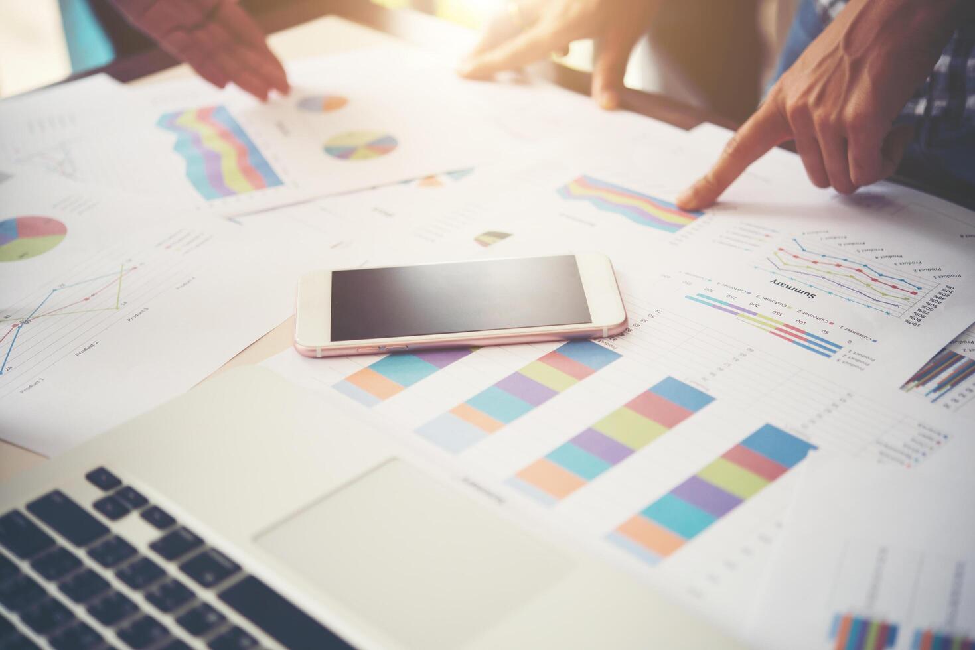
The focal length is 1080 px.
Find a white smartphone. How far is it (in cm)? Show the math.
Position in the image: (458, 306)
Edges: (295, 318), (619, 294)
Size in the image = √((619 - 295)² + (318 - 294)²) = 325 px
True size ≈ 13.6 cm
Distance from the camera = focal length × true size / size in the image = 1080 × 13.6 / 325 = 45.2 cm
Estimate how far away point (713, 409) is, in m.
0.406
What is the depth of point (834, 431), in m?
0.395
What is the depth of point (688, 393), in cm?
41.3
